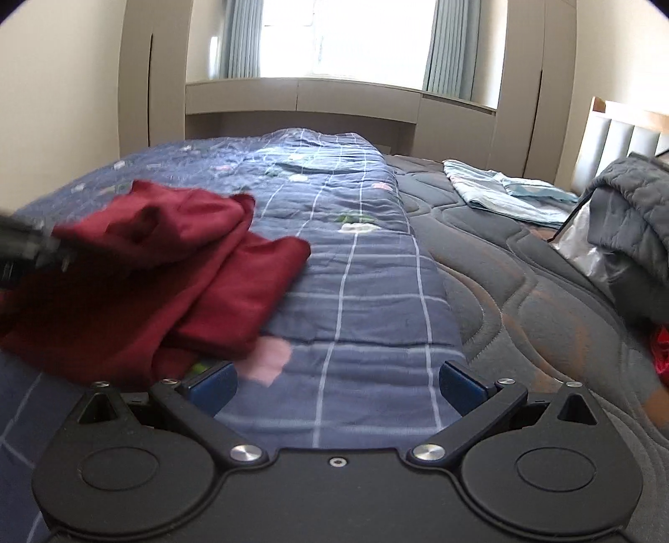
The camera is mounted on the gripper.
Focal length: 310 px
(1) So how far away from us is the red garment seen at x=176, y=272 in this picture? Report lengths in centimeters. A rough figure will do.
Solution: It's 21 cm away.
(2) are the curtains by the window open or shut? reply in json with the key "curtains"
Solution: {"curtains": "open"}
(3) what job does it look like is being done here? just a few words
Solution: folding clothes on a bed
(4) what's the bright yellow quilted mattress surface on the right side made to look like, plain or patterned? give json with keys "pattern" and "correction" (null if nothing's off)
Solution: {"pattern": "wavy quilted lines", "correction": "the quilted surface is grey, not bright yellow"}
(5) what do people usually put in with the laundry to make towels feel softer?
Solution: fabric softener
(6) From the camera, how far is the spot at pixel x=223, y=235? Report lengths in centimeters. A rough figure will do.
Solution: It's 26 cm away.
